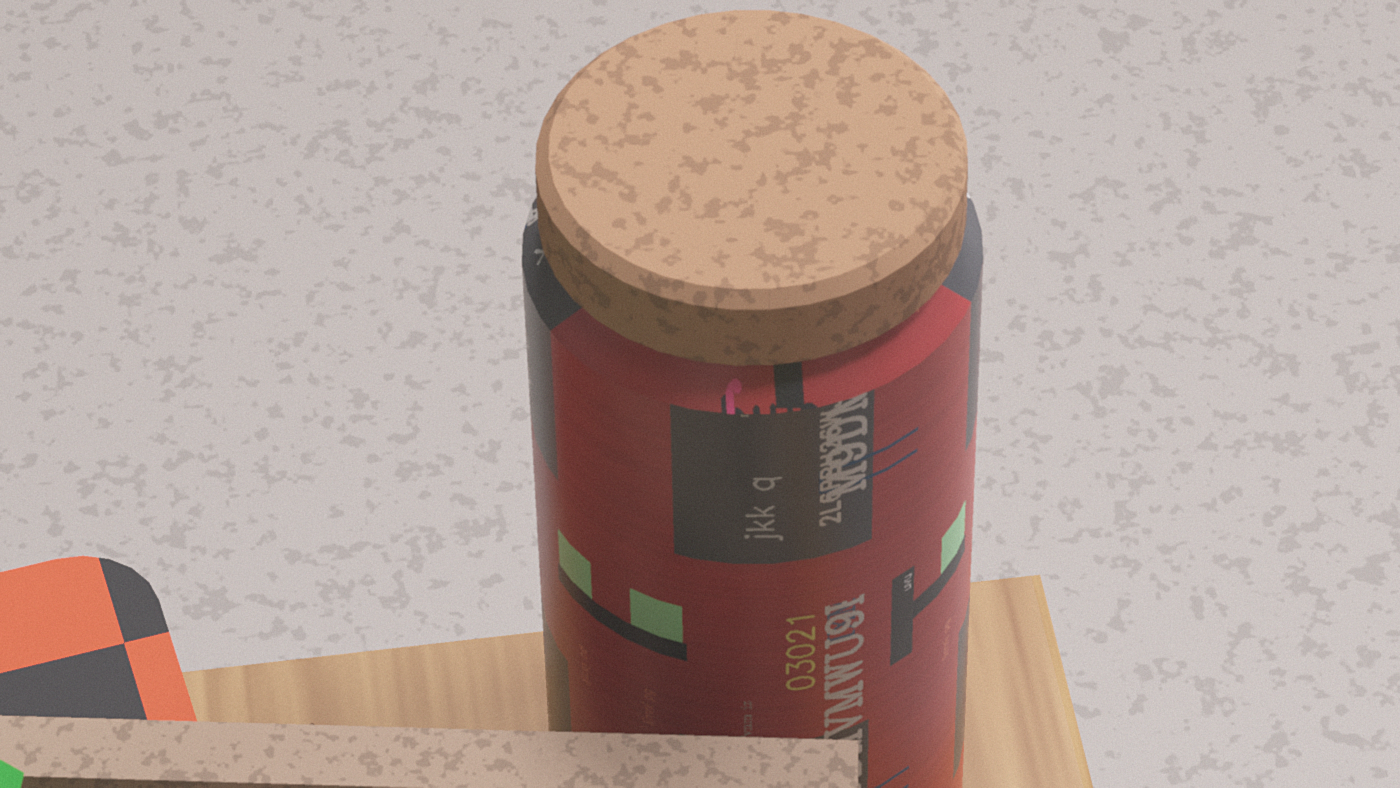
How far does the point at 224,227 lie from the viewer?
1942 millimetres

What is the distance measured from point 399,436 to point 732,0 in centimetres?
28.3

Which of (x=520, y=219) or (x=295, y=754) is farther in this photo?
(x=520, y=219)

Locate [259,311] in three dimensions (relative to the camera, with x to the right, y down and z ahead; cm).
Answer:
(-17.5, -3.3, 190.8)

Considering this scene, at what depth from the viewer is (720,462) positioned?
675mm

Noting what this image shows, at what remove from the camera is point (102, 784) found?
69.0 centimetres

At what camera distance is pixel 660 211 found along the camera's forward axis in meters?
0.667

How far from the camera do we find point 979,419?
186.2 cm

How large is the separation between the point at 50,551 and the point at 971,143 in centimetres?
42.0

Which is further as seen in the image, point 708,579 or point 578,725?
point 578,725

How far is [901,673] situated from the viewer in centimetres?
72.0

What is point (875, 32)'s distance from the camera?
201.7 centimetres

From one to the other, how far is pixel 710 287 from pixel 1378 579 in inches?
46.31

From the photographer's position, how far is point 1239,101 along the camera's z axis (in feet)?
6.511

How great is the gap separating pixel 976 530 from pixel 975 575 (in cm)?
2.3

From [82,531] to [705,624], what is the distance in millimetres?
1152

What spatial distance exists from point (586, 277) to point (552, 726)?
0.368ft

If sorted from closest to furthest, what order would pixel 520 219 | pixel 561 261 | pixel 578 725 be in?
pixel 561 261 < pixel 578 725 < pixel 520 219

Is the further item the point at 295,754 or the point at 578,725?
the point at 578,725

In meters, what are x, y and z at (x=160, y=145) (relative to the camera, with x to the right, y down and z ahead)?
(-0.222, -0.102, 1.976)

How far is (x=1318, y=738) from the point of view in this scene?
175.0cm

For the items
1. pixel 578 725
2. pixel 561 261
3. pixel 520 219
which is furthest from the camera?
pixel 520 219

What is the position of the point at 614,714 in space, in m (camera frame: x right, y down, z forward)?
(-0.013, 0.049, 0.727)
